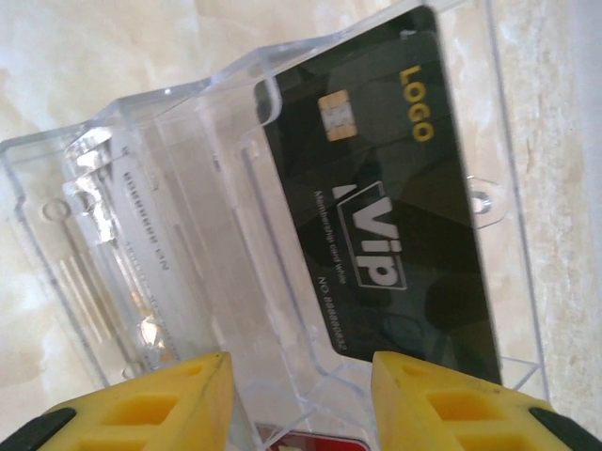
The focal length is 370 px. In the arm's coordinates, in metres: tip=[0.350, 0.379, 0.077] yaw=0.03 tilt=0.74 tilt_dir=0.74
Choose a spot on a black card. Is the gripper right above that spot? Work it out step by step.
Black card: pixel (364, 146)
Where the gripper would land: (207, 318)
Offset right in the picture ≈ 0.009 m
Offset up in the picture ≈ 0.055 m
Picture right, in the arm's axes = (cos(yaw), sin(yaw)) = (cos(0.03), sin(0.03)) = (1.000, 0.030)
Picture up, in the arm's axes = (-sin(yaw), cos(yaw)) = (-0.030, 1.000)
Move = offset right × picture right + offset up × picture up = 0.009 × (1.000, 0.030) + 0.055 × (-0.030, 1.000) = (0.007, 0.055) m
Goal = tip + move = (0.350, 0.379) + (0.007, 0.055) = (0.357, 0.434) m
Distance to move = √(0.007² + 0.055²) = 0.055 m
Lined up (within 0.02 m)? 0.055 ≥ 0.02, so no
